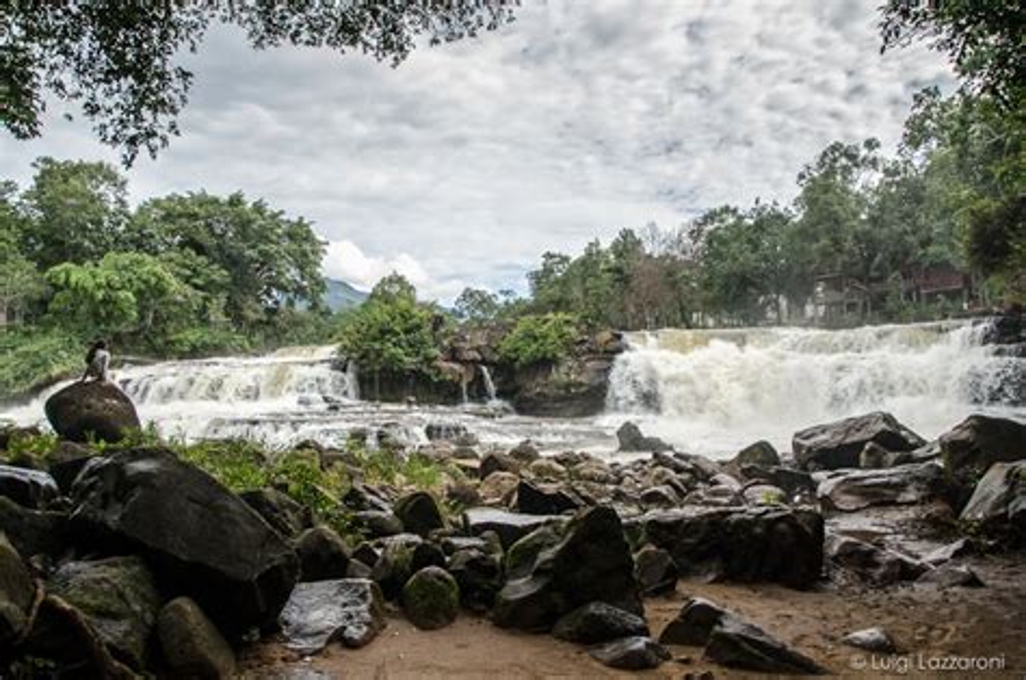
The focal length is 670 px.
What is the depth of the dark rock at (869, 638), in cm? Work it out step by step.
Endpoints: (841, 638), (896, 644)
True size ≈ 34.9 cm
Size in the image = √((896 − 841)² + (644 − 638)²) = 55 px
Distance = focal length × true size ÷ size in the image = 670 × 34.9 ÷ 55 = 425.1 cm
